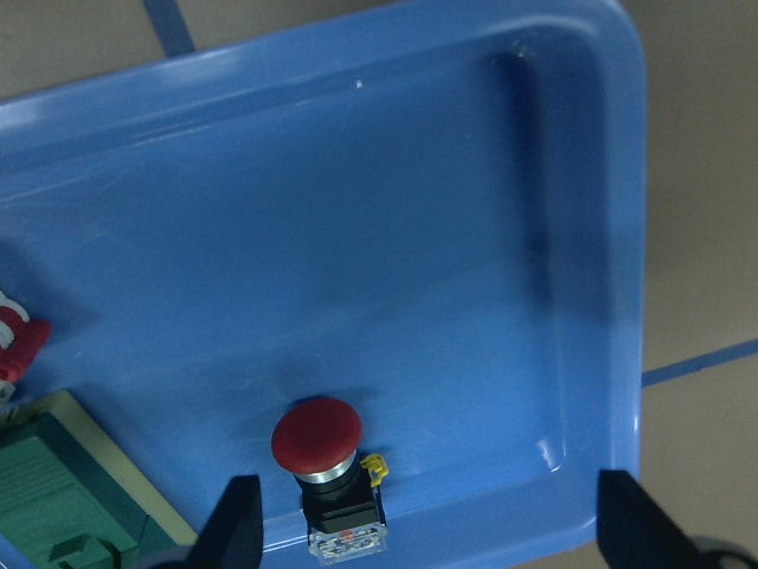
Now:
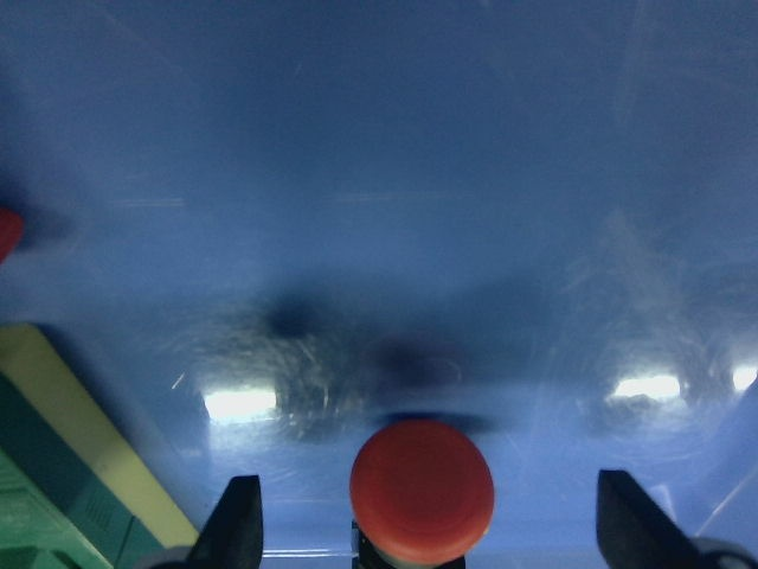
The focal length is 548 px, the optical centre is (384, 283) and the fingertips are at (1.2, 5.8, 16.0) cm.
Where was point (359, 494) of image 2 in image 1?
[276, 447]
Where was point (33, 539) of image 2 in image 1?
[83, 529]
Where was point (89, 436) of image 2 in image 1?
[108, 457]
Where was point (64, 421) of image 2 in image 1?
[91, 446]
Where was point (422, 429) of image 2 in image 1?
[310, 403]
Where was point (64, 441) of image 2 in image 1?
[93, 458]
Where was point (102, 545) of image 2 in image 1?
[130, 531]
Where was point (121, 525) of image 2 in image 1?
[139, 519]
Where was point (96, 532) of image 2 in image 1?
[123, 521]
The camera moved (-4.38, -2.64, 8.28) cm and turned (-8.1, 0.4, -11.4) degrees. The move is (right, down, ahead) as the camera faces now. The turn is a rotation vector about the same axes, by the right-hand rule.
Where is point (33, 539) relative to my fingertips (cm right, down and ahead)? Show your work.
Match in image 1: (83, 529)
Lens distortion: small
Without the rotation = (83, 529) rotated by (8.1, -0.4, 11.4) degrees = (58, 381)
Disparity in y = 381 - 539 = -158 px
Pixels from centre = 381 - 283 = 98 px
Depth = (focal length * move down - pixels from centre * move ahead) / disparity = (548 * (-2.64) - 98 * 8.28) / (-158) = (-1446.72 - 811.44) / (-158) = -2258.16 / (-158) = 14.3 cm
Right of the camera = (x - centre x) * depth / focal length = (33 - 384) * 14.3 / 548 = -9.2 cm
Down from the camera = (y - centre y) * depth / focal length = (539 - 283) * 14.3 / 548 = 6.7 cm
Offset = (right, down, depth) - fingertips = (-9.2, 6.7, 14.3) - (1.2, 5.8, 16.0) = (-10.4, 0.9, -1.7) cm
Would closing now pinch that exact spot? no
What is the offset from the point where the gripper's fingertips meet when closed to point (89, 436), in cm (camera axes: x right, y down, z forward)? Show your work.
Match in image 1: (108, 457)
Lens distortion: small
Without the rotation = (108, 457) rotated by (8.1, -0.4, 11.4) degrees = (90, 320)
Disparity in y = 320 - 436 = -116 px
Pixels from centre = 320 - 283 = 37 px
Depth = (focal length * move down - pixels from centre * move ahead) / disparity = (548 * (-2.64) - 37 * 8.28) / (-116) = (-1446.72 - 306.36) / (-116) = -1753.08 / (-116) = 15.1 cm
Right of the camera = (x - centre x) * depth / focal length = (89 - 384) * 15.1 / 548 = -8.1 cm
Down from the camera = (y - centre y) * depth / focal length = (436 - 283) * 15.1 / 548 = 4.2 cm
Offset = (right, down, depth) - fingertips = (-8.1, 4.2, 15.1) - (1.2, 5.8, 16.0) = (-9.3, -1.6, -0.9) cm
Would closing now pinch that exact spot? no
